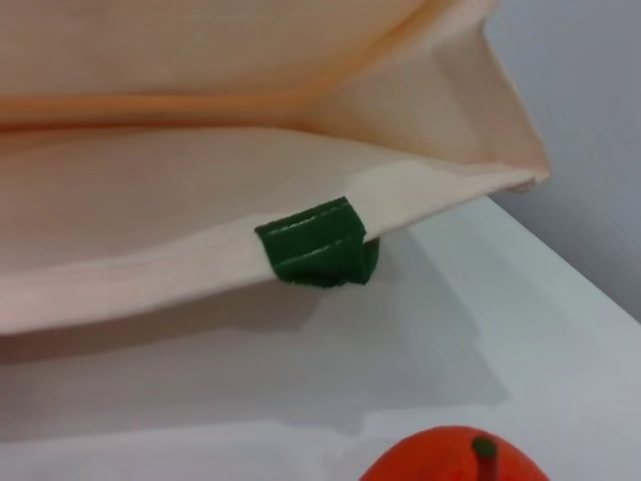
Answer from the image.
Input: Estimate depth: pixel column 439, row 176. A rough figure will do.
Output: 0.25 meters.
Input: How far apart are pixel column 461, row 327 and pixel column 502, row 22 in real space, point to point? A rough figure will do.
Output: I get 0.26 meters.
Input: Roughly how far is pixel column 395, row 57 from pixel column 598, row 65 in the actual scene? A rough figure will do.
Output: Best guess: 0.19 meters.
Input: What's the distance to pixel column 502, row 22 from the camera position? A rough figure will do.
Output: Somewhere near 0.45 meters.
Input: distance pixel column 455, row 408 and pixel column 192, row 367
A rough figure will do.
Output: It's about 0.11 meters.
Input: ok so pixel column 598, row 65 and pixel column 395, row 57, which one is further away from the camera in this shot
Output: That's pixel column 598, row 65.
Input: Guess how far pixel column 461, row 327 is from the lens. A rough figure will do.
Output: Maybe 0.30 meters.
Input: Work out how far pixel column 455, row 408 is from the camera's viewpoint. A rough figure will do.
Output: Looks like 0.26 meters.
